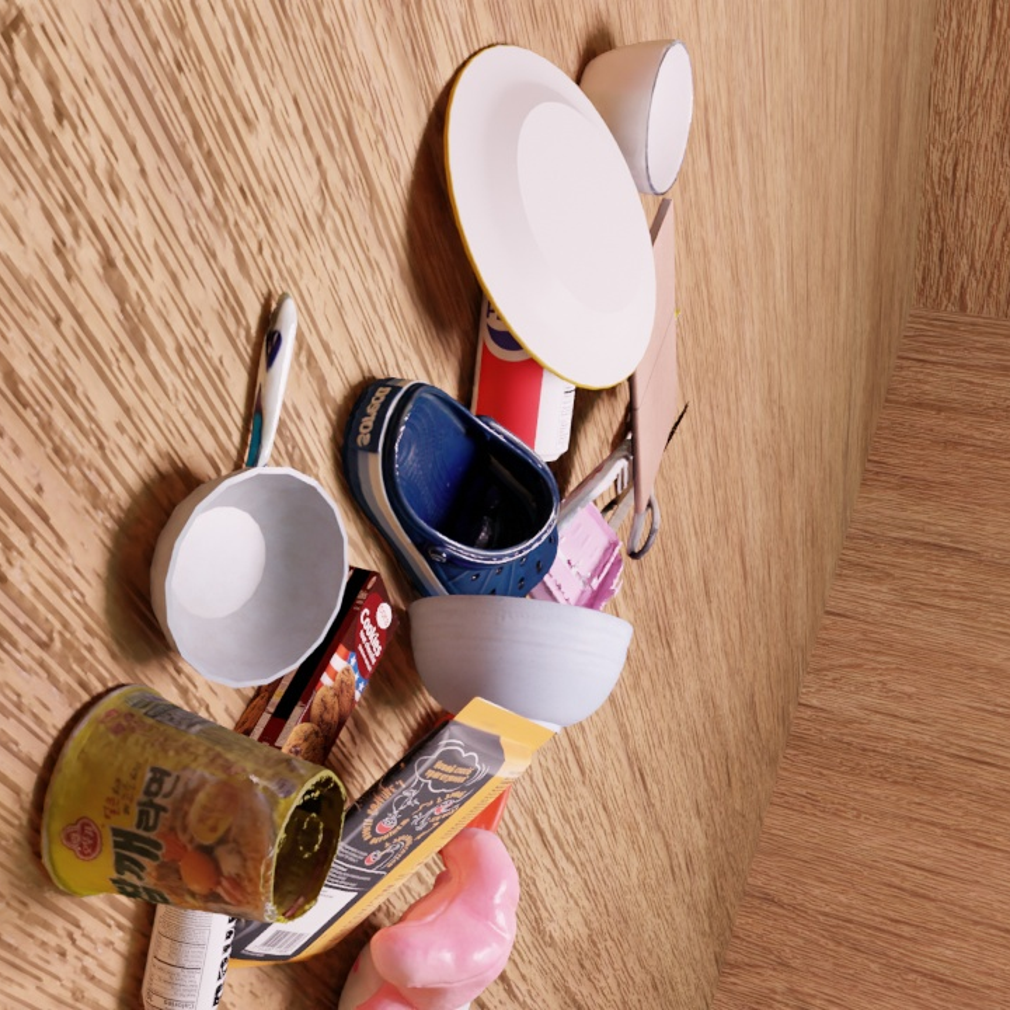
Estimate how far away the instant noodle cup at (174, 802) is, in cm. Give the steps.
Endpoints: (40, 802), (346, 802)
Actual size ≈ 13.8 cm
Apparent size = 346 − 40 = 306 px
Focal length ≈ 1290 px
Depth = focal length × actual size ÷ apparent size = 1290 × 13.8 ÷ 306 = 58.2 cm
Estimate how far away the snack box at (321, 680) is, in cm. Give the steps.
Endpoints: (377, 572), (277, 749)
Actual size ≈ 11.6 cm
Apparent size = √((377 − 277)² + (749 − 572)²) = 203 px
Depth = focal length × actual size ÷ apparent size = 1290 × 11.6 ÷ 203 = 73.7 cm
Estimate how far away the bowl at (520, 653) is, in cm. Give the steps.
Endpoints: (410, 640), (623, 670)
Actual size ≈ 14.2 cm
Apparent size = √((623 − 410)² + (670 − 640)²) = 215 px
Depth = focal length × actual size ÷ apparent size = 1290 × 14.2 ÷ 215 = 85.2 cm
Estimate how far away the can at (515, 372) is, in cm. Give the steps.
Endpoints: (487, 301), (554, 461)
Actual size ≈ 11.9 cm
Apparent size = √((554 − 487)² + (461 − 301)²) = 173 px
Depth = focal length × actual size ÷ apparent size = 1290 × 11.9 ÷ 173 = 88.7 cm
